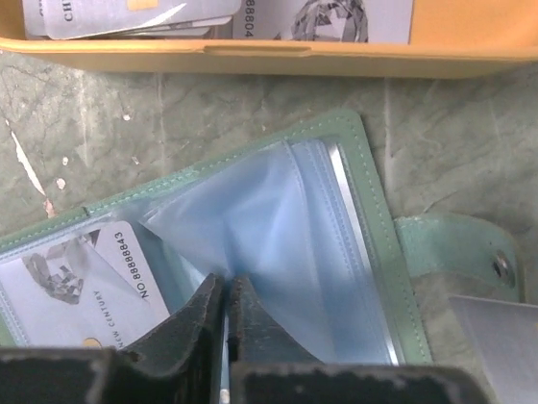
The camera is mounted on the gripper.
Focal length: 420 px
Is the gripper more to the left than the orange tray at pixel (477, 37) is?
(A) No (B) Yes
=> (B)
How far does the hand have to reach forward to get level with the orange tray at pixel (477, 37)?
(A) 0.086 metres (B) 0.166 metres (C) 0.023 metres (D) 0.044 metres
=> (D)
